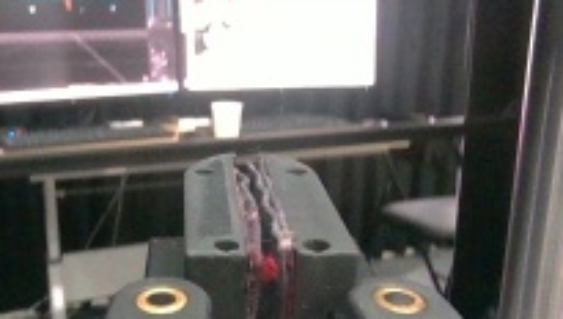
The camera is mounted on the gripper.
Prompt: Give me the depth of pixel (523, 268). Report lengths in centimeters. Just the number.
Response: 17.6

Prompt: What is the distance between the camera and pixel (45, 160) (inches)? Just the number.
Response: 39.6

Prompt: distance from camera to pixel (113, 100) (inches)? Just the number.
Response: 62.5

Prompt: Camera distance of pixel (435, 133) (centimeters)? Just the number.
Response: 141.5

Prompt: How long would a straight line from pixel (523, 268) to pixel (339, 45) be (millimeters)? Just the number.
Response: 1692

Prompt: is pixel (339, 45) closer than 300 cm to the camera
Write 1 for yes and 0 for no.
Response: 1

